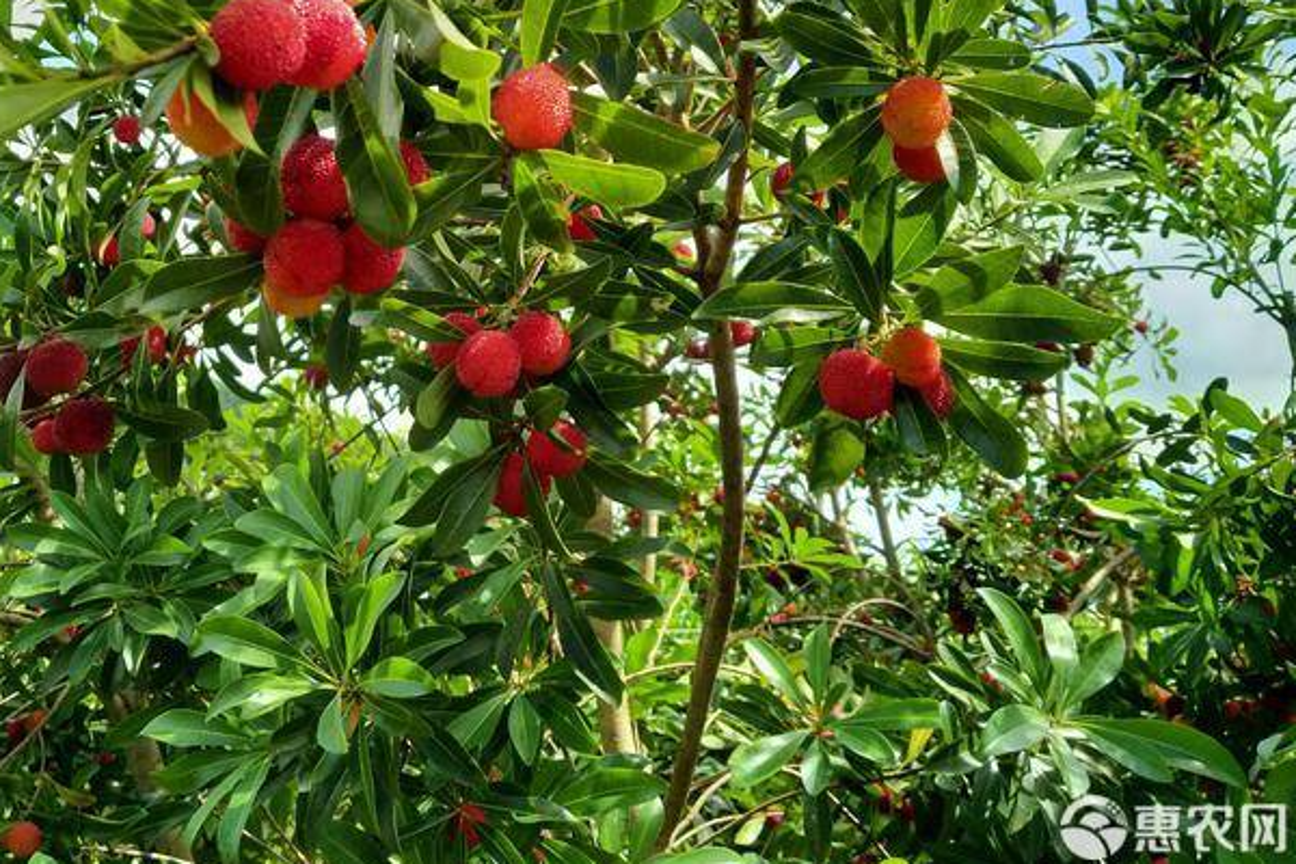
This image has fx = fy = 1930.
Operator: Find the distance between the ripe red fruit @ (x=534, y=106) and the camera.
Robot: About 61.4 centimetres.
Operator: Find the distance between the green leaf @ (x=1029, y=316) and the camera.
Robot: About 71.0 centimetres.
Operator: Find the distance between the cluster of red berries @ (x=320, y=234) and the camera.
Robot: About 61.3 centimetres.
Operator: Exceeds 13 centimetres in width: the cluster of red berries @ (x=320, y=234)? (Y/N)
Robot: N.
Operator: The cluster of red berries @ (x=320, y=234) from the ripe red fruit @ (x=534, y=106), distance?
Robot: About 7.9 centimetres.
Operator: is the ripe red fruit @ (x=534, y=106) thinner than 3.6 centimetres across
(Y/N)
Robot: Y.
